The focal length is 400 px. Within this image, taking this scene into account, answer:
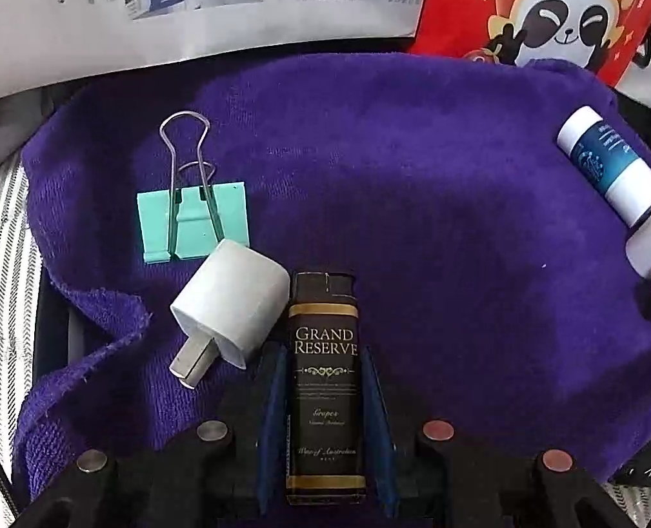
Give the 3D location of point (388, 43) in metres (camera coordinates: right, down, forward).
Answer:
(0.035, -0.122, 0.194)

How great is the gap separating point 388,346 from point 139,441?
91 millimetres

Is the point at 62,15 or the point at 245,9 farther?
the point at 245,9

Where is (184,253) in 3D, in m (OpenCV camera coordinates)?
(-0.052, -0.004, 0.142)

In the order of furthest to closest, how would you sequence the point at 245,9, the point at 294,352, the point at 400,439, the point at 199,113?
1. the point at 199,113
2. the point at 245,9
3. the point at 294,352
4. the point at 400,439

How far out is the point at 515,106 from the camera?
216 mm

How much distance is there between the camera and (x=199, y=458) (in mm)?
67

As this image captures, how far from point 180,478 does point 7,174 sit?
0.665 feet

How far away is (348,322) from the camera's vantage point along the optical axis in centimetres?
12.7

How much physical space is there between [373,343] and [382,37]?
157 mm

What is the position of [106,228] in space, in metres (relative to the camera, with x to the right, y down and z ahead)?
(-0.079, -0.013, 0.129)

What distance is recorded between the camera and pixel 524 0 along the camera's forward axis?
0.586 ft

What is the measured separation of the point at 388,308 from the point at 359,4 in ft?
0.481

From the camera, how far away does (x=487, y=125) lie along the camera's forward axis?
0.703 feet

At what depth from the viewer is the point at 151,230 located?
136 mm

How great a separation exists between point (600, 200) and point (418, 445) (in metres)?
0.211

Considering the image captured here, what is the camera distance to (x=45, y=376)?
8.6 cm

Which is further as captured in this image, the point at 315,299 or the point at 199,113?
the point at 199,113

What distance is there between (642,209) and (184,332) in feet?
0.771

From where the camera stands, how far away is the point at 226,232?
143mm

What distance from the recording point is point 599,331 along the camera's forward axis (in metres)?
0.151

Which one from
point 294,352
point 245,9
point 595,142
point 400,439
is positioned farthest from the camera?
point 595,142

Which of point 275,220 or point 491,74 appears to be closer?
point 275,220
